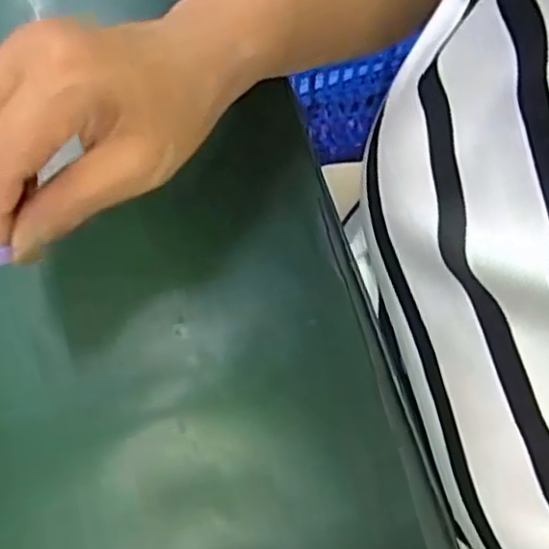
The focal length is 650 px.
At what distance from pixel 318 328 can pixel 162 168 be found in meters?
0.112

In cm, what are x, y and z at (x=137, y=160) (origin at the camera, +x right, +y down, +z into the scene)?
(-5.2, -4.1, 25.0)

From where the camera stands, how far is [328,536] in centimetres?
28.9

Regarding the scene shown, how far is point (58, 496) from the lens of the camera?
0.922 ft

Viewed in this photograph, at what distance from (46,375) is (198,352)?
0.072 m

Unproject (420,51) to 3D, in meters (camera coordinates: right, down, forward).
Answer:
(0.057, -0.086, 0.280)

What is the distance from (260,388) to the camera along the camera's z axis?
0.311 m

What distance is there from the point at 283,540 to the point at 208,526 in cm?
3.5

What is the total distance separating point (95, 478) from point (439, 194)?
0.625 feet

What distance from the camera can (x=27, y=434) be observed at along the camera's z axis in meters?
0.289

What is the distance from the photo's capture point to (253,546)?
28.3cm

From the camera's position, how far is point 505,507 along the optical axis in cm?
22.8

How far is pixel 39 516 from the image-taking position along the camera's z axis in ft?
0.909

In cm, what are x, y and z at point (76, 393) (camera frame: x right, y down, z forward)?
(-9.3, 5.7, 29.6)

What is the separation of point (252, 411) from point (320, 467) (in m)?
0.041

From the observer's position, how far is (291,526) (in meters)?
0.289

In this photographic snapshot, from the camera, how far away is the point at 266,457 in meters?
0.301

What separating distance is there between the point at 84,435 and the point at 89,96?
0.150 meters
